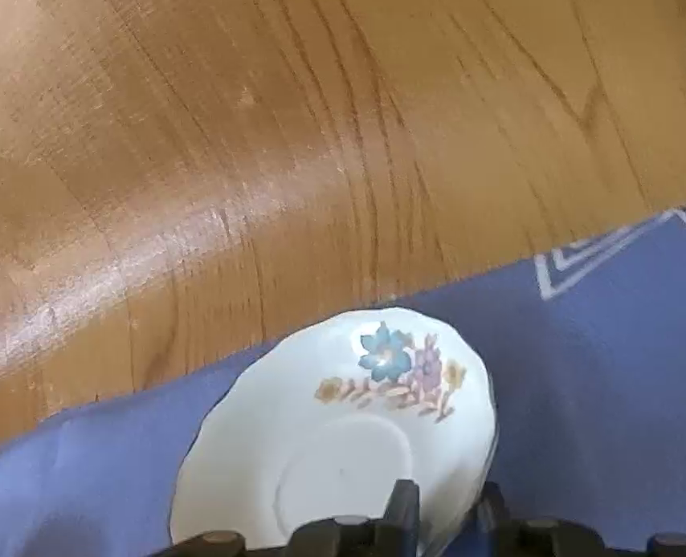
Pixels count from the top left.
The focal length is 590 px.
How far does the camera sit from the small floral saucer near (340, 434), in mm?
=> 182 millimeters
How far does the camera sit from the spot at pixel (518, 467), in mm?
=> 156 millimeters
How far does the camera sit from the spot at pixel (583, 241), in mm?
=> 226 millimeters
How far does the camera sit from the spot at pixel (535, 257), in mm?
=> 225 millimeters
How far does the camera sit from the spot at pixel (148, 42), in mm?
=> 240 millimeters
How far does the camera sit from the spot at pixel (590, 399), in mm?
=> 160 millimeters
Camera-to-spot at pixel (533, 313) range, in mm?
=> 196 millimeters
